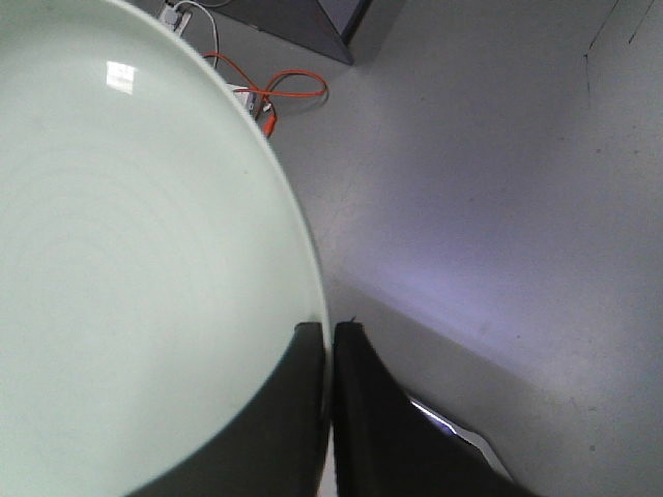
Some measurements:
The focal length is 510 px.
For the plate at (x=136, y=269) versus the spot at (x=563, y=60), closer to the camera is the plate at (x=136, y=269).
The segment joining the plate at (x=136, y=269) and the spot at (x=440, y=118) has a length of 114.8 centimeters.
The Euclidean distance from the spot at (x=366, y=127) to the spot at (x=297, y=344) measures 123.1 centimeters.
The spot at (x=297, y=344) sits 10.9 centimeters from the camera.
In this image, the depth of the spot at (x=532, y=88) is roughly 114.6 centimeters.
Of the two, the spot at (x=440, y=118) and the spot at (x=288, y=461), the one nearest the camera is the spot at (x=288, y=461).
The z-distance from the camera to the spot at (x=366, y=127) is 130.2 centimeters.
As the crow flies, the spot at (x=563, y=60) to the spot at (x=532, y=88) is 8.4 centimeters.
